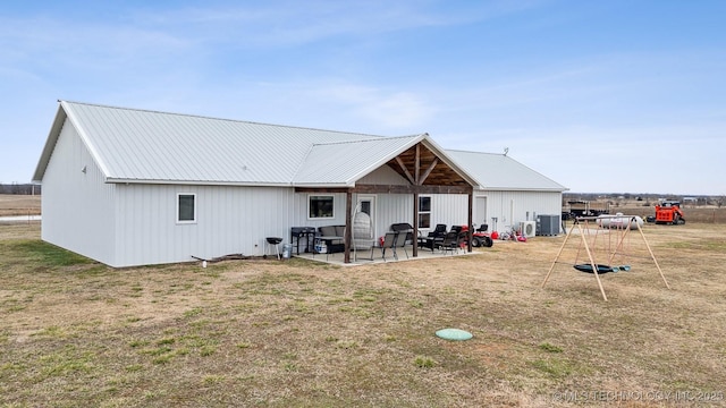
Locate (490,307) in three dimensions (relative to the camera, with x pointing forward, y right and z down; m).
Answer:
(8.75, 2.27, 1.85)

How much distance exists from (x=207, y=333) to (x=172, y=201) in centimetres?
722

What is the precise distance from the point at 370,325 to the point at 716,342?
4828 millimetres

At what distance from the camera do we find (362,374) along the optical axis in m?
5.43

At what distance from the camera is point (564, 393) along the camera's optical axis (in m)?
4.98

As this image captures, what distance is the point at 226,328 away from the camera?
7191mm

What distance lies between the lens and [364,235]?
50.5ft

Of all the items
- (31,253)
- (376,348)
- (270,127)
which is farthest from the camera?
(270,127)

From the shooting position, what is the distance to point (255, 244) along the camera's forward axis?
1490cm

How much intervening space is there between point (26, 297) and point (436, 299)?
7.63 meters

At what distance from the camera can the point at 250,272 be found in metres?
12.2

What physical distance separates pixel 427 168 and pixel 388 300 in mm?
7857

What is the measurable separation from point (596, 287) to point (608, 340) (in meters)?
4.24

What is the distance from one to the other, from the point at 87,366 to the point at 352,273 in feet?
23.8

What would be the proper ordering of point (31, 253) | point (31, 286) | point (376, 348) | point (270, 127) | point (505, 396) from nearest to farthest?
point (505, 396) → point (376, 348) → point (31, 286) → point (31, 253) → point (270, 127)

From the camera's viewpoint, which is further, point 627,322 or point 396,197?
point 396,197

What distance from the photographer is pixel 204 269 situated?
1255 centimetres

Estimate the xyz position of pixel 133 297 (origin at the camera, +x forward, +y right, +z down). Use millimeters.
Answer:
(9227, -4310, 1756)

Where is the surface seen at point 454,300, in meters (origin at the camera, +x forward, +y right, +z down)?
(9.27, 1.72, 1.83)

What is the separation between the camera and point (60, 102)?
49.3 feet

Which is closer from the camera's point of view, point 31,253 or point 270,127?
point 31,253

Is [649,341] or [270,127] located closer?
[649,341]

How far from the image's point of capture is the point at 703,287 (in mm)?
11000
